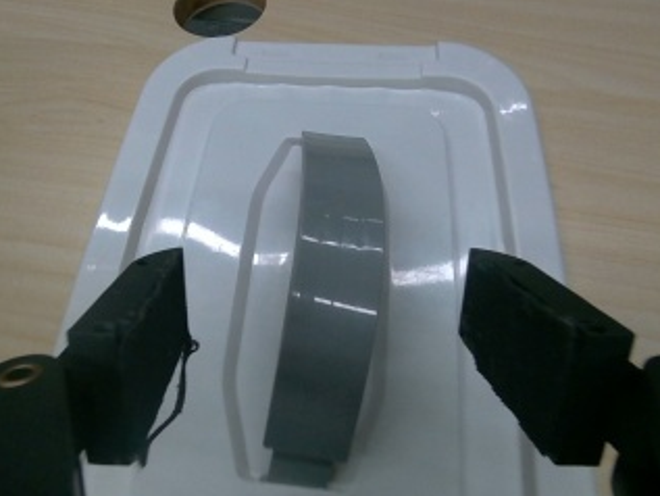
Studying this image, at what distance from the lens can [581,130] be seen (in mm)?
204

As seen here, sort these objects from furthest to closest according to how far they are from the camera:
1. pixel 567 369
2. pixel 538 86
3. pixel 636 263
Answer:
1. pixel 538 86
2. pixel 636 263
3. pixel 567 369

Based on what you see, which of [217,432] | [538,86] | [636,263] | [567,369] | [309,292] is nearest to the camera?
[567,369]

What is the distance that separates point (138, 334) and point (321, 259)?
6.2cm

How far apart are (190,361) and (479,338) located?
10.4 centimetres

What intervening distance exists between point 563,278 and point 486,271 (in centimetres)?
9.7

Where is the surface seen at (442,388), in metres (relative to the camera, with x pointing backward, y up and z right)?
(-0.156, -0.047, 0.037)

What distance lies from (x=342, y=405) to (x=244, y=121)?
0.445 feet

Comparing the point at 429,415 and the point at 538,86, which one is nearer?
the point at 429,415

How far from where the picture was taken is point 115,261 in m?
0.172

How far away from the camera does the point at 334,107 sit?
0.681 ft

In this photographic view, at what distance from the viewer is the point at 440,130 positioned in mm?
203

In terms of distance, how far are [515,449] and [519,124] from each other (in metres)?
0.131

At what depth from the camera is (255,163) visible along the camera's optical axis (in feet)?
0.635

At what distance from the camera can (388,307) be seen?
0.551ft

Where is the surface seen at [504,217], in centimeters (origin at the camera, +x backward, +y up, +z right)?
(-18.4, 1.2, 6.8)

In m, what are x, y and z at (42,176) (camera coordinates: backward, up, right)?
(-0.189, 0.032, -0.128)

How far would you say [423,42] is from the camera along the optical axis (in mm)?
226

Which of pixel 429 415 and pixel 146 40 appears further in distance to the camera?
pixel 146 40

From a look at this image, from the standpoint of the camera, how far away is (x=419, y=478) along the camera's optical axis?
0.475 ft

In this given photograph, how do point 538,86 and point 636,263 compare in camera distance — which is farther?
point 538,86

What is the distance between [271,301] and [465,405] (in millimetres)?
75

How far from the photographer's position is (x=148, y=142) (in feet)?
0.644
